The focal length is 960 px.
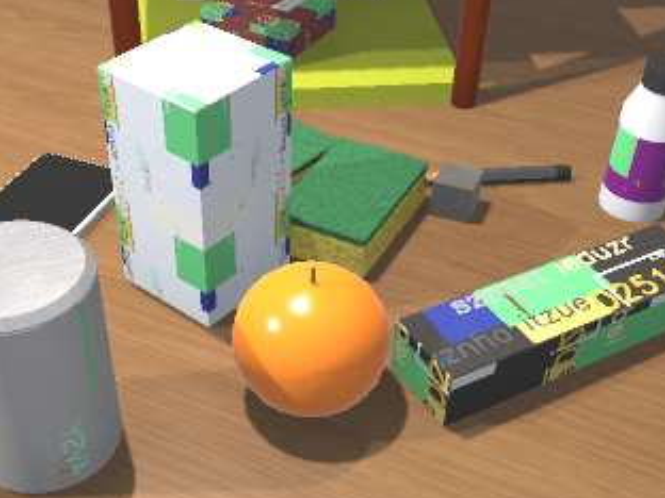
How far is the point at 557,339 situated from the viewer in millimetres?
492

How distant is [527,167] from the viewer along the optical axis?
2.174 feet

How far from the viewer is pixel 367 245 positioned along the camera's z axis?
0.564 metres

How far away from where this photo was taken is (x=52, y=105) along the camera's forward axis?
72.7 centimetres

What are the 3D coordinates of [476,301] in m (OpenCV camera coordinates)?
(0.076, 0.028, 0.509)

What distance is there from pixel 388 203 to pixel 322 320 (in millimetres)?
160

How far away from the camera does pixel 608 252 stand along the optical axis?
0.548 meters

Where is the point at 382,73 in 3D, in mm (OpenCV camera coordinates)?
(38, -134, 748)

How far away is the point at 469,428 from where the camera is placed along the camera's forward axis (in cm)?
48.4

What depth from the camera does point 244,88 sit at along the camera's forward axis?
476 mm

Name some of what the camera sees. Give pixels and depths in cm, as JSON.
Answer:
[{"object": "bottle", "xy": [651, 141], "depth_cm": 59.8}, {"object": "box", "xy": [273, 15], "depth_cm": 76.0}, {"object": "sponge", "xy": [354, 205], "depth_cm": 58.3}]

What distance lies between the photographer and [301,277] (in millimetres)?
460
